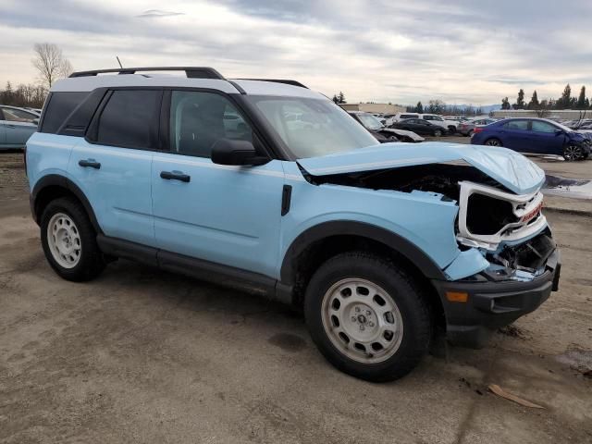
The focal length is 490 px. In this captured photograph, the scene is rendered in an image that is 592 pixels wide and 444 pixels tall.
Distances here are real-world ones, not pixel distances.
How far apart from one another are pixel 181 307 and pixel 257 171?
5.06 feet

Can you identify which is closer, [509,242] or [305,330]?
[509,242]

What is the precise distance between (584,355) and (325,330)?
1.86 meters

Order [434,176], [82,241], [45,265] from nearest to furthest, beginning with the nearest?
[434,176] < [82,241] < [45,265]

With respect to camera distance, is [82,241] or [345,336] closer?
[345,336]

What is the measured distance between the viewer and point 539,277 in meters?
2.76

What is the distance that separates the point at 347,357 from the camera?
3021mm

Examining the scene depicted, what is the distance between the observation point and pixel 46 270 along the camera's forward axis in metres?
4.95

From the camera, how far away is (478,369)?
125 inches

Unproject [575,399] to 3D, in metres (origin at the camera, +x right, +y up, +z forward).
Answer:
(1.64, -1.04, 2.85)

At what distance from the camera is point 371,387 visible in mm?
2953

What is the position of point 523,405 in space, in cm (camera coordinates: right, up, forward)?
(130, -105, 278)

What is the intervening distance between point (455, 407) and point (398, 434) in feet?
1.47

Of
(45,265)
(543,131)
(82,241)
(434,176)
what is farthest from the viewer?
(543,131)

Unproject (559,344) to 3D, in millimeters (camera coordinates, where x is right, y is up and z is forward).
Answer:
(1906, -887, 3520)

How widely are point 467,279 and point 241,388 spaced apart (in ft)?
4.78

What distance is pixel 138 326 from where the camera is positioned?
3721mm

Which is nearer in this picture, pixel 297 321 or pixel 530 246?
pixel 530 246

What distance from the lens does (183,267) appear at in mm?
3725

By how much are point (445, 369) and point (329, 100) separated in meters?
2.53

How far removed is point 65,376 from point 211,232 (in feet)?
4.25

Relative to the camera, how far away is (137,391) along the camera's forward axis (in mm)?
2869

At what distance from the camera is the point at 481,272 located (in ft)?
8.57
